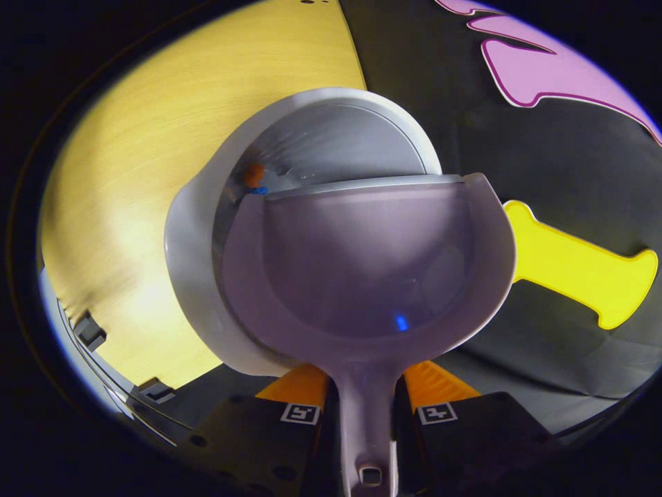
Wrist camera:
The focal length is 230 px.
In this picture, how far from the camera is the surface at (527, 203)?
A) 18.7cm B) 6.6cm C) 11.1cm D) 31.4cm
D
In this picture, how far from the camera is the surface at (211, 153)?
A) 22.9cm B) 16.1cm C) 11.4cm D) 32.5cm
D
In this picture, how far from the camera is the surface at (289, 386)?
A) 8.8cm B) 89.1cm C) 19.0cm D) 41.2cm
A
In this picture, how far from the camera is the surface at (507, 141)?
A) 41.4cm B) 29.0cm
B
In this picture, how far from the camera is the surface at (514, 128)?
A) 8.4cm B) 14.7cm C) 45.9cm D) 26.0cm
D
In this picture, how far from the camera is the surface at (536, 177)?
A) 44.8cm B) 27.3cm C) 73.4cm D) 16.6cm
B
